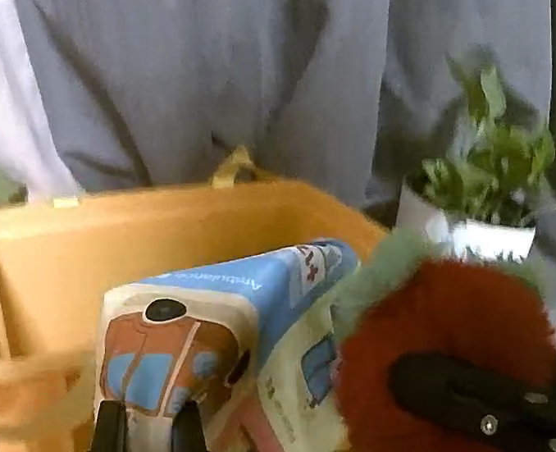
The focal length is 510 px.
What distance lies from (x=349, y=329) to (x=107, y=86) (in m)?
0.34

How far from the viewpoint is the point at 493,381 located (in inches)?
4.74

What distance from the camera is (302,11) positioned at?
1.468ft

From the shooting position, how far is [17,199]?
371 mm

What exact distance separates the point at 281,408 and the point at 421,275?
6.1cm

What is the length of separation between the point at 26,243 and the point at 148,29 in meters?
0.19

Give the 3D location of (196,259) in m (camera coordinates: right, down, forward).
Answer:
(-0.068, 0.028, 0.414)

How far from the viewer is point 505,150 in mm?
399

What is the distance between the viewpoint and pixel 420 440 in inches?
5.05

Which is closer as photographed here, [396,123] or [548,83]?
[548,83]

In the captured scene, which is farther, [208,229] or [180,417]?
[208,229]

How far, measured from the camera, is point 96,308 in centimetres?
37.9

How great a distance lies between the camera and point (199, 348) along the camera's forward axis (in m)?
0.12

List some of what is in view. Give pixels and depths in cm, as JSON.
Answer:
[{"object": "printed cloth book", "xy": [218, 338], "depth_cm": 12.8}]

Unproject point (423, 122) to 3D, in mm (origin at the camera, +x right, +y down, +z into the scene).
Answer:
(166, -116, 543)

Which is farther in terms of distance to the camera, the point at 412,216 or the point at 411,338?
the point at 412,216

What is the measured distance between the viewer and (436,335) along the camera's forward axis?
138mm

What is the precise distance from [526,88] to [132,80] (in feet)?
1.30
